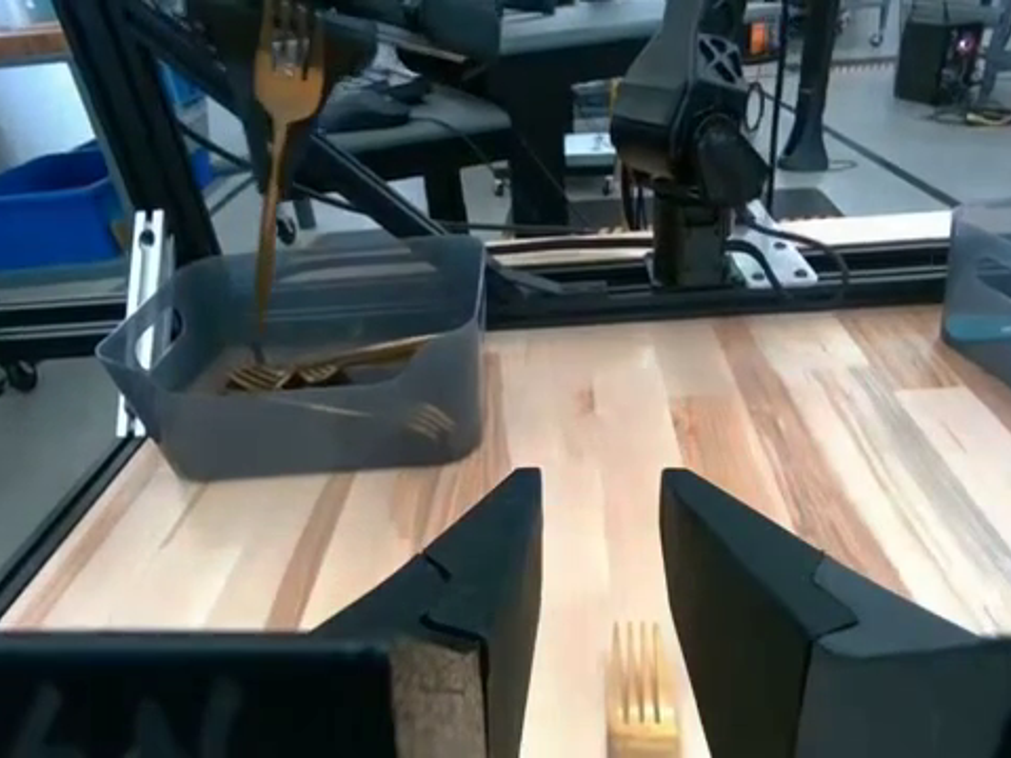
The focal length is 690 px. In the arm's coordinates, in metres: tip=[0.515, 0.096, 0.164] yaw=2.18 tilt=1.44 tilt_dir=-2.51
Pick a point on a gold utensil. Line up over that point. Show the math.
Gold utensil: pixel (643, 702)
Where the gripper would land: below the picture
Error right in the picture ≈ 0.010 m
Error up in the picture ≈ 0.079 m
Picture right, in the arm's axes = (cos(yaw), sin(yaw)) = (cos(2.18), sin(2.18)) = (-0.572, 0.820)
Picture up, in the arm's axes = (-sin(yaw), cos(yaw)) = (-0.820, -0.572)
Move = error right × picture right + error up × picture up = 0.010 × (-0.572, 0.820) + 0.079 × (-0.820, -0.572) = (-0.070, -0.037) m
Goal = tip + move = (0.515, 0.096) + (-0.070, -0.037) = (0.445, 0.059) m
Length of the move = √((-0.070)² + (-0.037)²) = 0.079 m
Lined up to begin with (within 0.02 m)? 0.079 ≥ 0.02, so no
